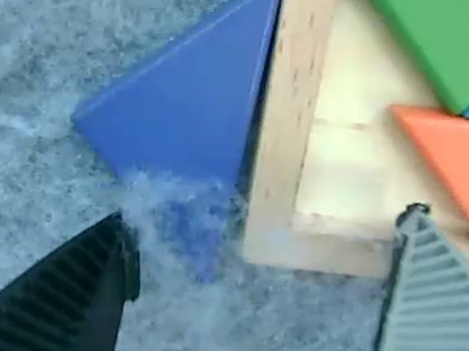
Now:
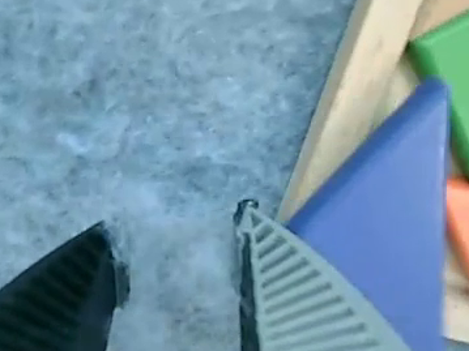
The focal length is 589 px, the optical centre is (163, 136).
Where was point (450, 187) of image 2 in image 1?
[424, 118]
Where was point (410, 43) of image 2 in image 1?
out of view
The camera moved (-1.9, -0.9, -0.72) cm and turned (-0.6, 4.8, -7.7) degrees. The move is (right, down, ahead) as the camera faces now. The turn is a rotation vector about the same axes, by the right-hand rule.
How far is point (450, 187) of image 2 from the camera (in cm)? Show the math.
Match in image 1: (424, 118)
Lens distortion: small
With the camera's turn undone = (424, 118) rotated by (0.6, -4.8, 7.7) degrees = (368, 143)
Shift in x = 368 − 450 = -82 px
Pixels from centre = 368 − 163 = 205 px
Depth = (focal length × move right − pixels from centre × move ahead) / shift = (589 × (-1.9) − 205 × (-0.72)) / (-82) = (-1119.1 − (-147.6)) / (-82) = -971.5 / (-82) = 11.8 cm
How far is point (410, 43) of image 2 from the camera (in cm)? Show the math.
Match in image 1: out of view, so can't triangulate
Depth ≈ 11.1 cm
